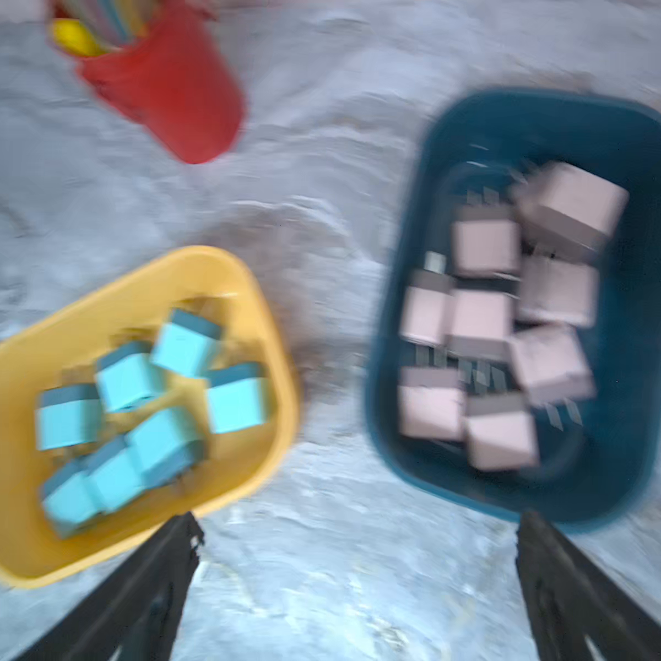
- the blue plastic bin near x=502, y=129 forward offset from the gripper tips along the gripper's pointing direction: 9 inches
- end-effector offset to the yellow tray near x=24, y=554: left: 9 inches; down: 6 inches; forward: 4 inches
- wrist-cam gripper alignment to the blue plastic bin near x=502, y=129: right: 4 inches; up: 3 inches
